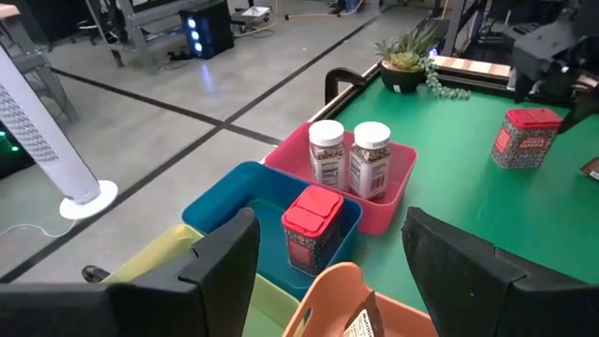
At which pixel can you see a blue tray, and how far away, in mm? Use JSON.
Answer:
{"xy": [229, 202], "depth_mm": 415}

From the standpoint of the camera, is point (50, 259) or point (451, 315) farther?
point (50, 259)

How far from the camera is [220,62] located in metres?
3.430

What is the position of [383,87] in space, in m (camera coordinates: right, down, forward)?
(0.198, -0.203, 0.738)

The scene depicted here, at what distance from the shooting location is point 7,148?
2.116 meters

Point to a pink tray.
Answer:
(398, 173)

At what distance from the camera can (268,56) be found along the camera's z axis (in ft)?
11.305

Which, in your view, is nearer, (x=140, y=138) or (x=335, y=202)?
(x=335, y=202)

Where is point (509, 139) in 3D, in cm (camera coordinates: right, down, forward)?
(31.8, -4.7, 46.1)

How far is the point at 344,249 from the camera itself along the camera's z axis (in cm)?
35.1

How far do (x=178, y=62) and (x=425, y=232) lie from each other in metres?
3.966

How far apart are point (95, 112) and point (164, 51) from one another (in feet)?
4.341

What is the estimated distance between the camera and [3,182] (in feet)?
7.014

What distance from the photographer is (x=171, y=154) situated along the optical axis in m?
2.116

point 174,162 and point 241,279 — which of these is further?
point 174,162

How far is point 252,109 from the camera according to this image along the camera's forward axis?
8.291ft

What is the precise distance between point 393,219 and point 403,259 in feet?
0.219

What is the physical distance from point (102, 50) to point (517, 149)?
5044 mm

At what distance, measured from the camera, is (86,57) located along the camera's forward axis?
393.0 cm
